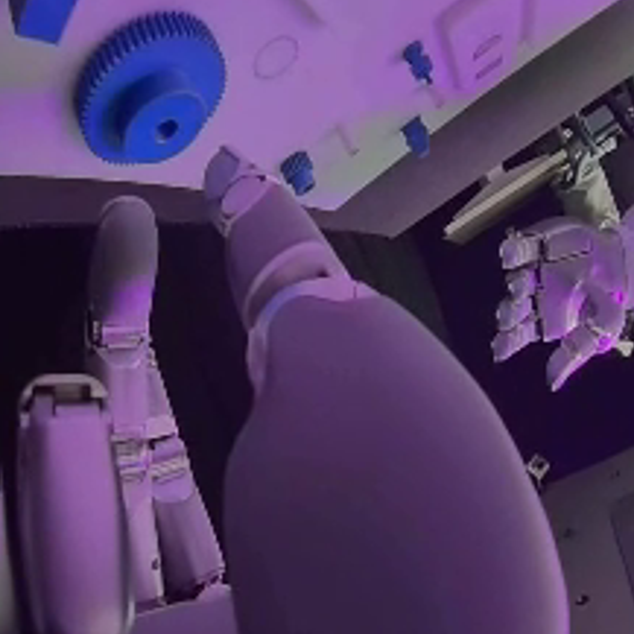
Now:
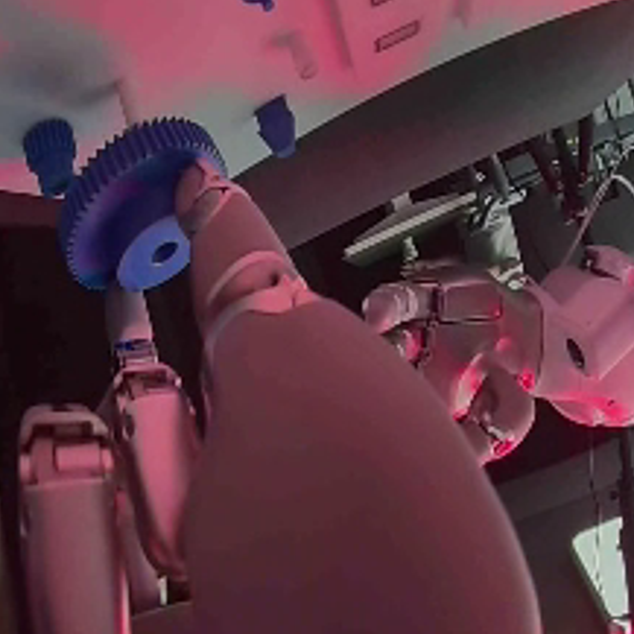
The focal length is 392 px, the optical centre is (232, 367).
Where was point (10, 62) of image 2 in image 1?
[296, 119]
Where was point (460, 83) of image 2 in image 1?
[532, 77]
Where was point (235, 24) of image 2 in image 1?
[399, 87]
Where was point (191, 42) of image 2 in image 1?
[379, 98]
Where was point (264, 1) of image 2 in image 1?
[428, 80]
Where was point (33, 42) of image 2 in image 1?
[310, 108]
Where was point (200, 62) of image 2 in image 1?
[380, 108]
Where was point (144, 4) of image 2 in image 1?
[363, 84]
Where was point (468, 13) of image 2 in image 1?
[531, 42]
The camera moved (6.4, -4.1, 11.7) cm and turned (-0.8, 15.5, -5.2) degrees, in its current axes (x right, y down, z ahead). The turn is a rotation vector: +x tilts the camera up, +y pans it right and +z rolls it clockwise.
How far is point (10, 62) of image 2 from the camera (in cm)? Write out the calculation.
Same point in image 1: (296, 119)
Lens distortion: too large to triangulate
Estimated depth ≈ 10.2 cm
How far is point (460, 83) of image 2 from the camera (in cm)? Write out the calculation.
Same point in image 1: (532, 77)
Lens distortion: too large to triangulate
Estimated depth ≈ 24.2 cm
